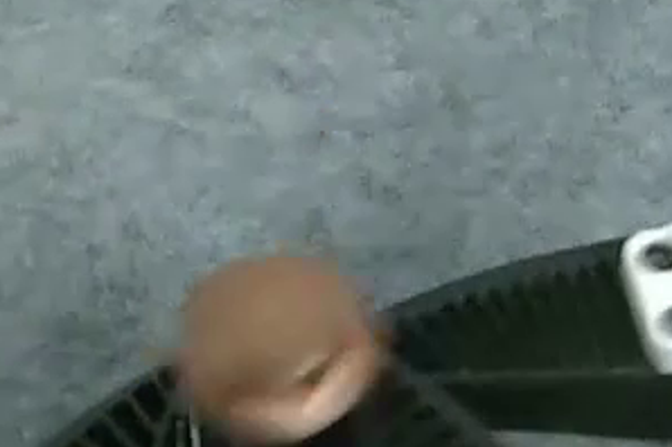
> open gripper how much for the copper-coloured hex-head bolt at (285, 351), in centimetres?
Around 2.4 centimetres across.
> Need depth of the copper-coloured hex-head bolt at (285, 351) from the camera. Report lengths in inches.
Roughly 4.6 inches from the viewpoint.
